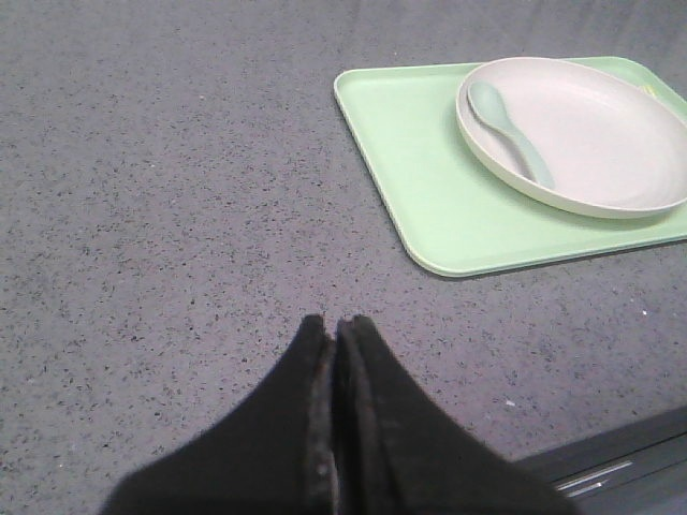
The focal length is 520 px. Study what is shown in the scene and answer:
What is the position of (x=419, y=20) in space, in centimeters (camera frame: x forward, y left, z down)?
(65.0, -9.2, -26.1)

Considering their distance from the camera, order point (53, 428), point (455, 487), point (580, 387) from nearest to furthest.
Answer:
1. point (455, 487)
2. point (53, 428)
3. point (580, 387)

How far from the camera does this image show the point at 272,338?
0.331 meters

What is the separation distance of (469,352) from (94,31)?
0.492 meters

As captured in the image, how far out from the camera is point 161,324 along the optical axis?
329 millimetres

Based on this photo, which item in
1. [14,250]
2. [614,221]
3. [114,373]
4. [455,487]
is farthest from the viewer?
[614,221]

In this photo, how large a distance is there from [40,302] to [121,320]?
0.173 feet

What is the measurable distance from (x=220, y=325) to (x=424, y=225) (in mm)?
172

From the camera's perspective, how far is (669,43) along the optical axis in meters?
0.683

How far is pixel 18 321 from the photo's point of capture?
32.0cm

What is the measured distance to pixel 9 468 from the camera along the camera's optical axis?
26.6 cm

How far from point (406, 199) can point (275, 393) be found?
354 mm

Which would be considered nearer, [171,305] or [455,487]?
[455,487]

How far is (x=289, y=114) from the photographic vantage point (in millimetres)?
493

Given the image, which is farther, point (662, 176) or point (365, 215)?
point (662, 176)

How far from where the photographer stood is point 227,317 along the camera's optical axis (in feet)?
1.109

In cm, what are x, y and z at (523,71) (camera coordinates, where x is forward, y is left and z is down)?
(55.0, -18.6, -16.9)

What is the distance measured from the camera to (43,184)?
1.309 feet

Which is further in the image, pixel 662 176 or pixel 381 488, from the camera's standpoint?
pixel 662 176

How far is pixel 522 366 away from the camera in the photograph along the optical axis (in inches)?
13.30

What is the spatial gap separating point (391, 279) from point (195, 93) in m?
0.269

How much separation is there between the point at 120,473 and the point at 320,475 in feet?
0.817

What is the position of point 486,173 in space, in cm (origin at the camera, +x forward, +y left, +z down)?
(46.1, -12.4, -5.3)
